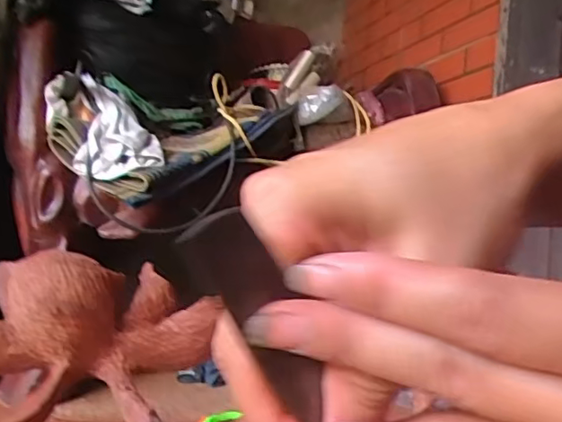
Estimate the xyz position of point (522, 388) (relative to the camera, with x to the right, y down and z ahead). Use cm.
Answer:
(5.3, 3.9, 12.8)

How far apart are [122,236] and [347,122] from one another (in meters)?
0.56

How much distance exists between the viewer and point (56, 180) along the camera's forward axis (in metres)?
1.04

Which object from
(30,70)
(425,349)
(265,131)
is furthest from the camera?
(265,131)

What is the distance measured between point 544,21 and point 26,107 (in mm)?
987

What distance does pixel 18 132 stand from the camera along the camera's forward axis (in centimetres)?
100.5

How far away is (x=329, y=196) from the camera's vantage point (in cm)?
15.5

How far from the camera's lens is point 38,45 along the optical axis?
3.279 ft

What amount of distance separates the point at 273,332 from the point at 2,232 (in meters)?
0.99

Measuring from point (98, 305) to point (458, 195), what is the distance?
4.74 inches

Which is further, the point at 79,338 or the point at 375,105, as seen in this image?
the point at 375,105

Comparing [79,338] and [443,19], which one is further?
[443,19]

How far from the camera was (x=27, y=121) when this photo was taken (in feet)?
3.31

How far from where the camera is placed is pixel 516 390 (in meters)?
0.13

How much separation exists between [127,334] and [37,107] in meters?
0.92

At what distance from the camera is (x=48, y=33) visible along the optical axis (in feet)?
3.30

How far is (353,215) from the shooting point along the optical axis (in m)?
0.15

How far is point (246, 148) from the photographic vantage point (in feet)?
3.49

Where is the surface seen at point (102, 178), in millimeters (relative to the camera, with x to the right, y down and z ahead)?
(-271, -50, 885)

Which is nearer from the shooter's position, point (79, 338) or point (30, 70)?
point (79, 338)

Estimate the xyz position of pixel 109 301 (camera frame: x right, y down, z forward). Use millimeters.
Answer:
(-58, 31, 198)

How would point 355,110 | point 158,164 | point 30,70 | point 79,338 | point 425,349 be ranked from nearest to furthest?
point 425,349 → point 79,338 → point 158,164 → point 30,70 → point 355,110

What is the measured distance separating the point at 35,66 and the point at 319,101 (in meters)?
0.54
